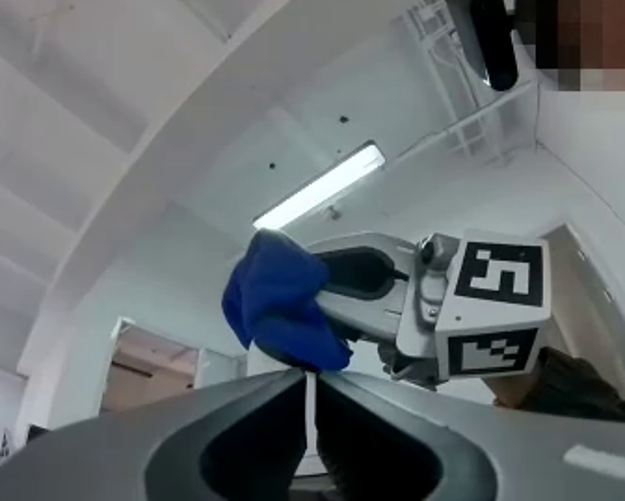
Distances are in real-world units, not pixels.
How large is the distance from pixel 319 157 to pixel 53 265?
11.132 ft

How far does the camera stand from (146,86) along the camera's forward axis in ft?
5.98

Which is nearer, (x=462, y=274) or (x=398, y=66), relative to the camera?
(x=462, y=274)

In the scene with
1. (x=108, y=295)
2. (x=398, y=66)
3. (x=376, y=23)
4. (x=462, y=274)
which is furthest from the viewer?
(x=108, y=295)

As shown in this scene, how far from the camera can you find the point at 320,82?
2178 millimetres

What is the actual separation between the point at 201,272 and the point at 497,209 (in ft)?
10.61

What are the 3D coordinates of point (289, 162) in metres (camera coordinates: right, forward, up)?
(-0.240, 2.789, 0.898)

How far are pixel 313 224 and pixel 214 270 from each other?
4.517ft

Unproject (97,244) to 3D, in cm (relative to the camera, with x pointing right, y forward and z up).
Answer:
(-111.5, 125.7, 2.0)

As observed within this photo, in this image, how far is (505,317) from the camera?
0.14m

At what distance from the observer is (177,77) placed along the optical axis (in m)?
1.81

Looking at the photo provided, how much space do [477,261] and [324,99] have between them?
252.1cm

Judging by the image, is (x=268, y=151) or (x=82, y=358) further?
(x=268, y=151)

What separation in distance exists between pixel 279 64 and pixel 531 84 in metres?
2.18

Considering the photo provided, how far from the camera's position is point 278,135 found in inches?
99.40

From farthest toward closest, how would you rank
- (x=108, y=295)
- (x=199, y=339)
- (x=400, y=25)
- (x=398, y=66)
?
(x=199, y=339) → (x=108, y=295) → (x=398, y=66) → (x=400, y=25)

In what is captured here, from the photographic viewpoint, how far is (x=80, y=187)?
7.606ft

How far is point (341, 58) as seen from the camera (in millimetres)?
2020

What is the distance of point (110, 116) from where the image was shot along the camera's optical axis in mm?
1936

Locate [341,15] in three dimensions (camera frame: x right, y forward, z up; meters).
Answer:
(0.078, 0.622, 0.638)

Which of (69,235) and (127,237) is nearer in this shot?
(127,237)

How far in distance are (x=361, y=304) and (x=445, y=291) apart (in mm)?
62

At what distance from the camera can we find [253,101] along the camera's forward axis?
804 millimetres
